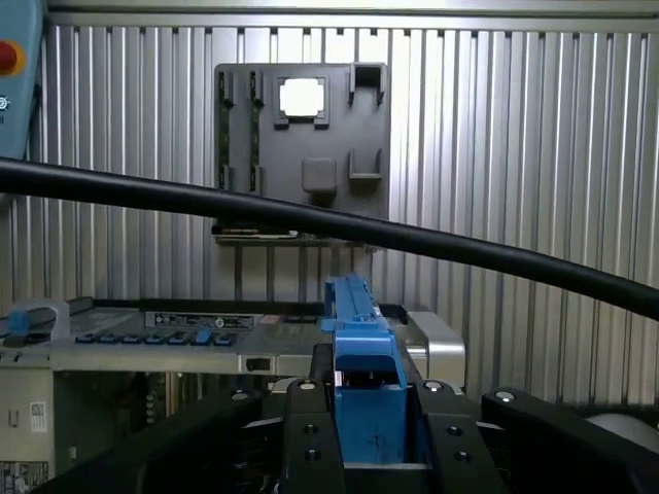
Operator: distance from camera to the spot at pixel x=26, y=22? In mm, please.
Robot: around 447 mm
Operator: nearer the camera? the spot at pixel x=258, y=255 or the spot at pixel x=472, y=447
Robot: the spot at pixel x=472, y=447
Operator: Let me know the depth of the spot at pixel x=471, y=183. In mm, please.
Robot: around 490 mm
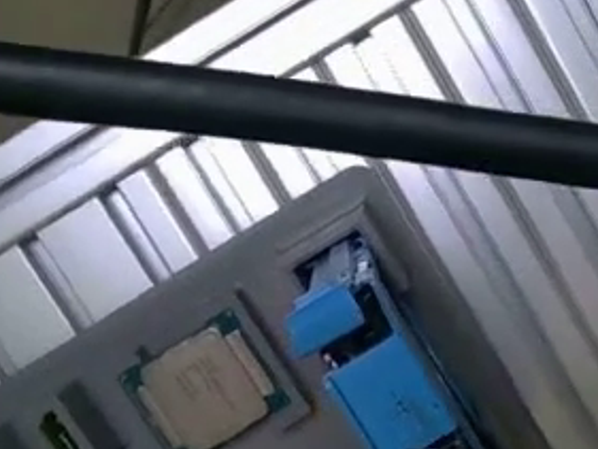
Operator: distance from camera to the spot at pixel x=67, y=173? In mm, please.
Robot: around 353 mm
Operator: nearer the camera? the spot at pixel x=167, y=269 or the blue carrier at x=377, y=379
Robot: the blue carrier at x=377, y=379
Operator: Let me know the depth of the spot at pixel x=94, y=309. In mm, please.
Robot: around 354 mm
